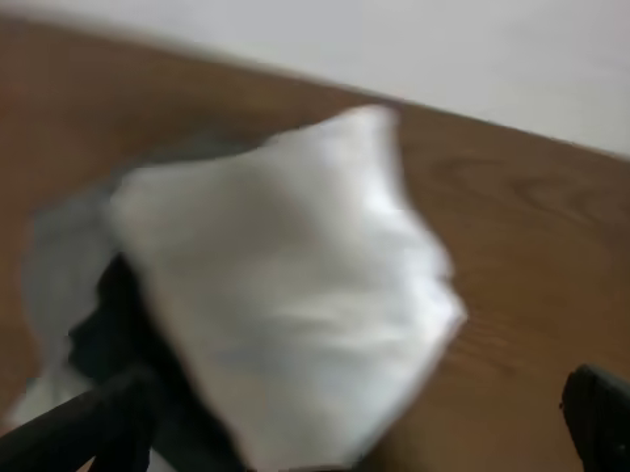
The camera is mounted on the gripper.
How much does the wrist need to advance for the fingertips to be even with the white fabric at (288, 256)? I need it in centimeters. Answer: Around 15.5 cm to go.
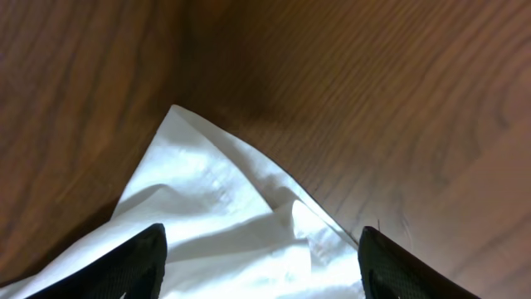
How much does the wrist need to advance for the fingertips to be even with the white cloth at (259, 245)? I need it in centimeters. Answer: Around 6.1 cm to go.
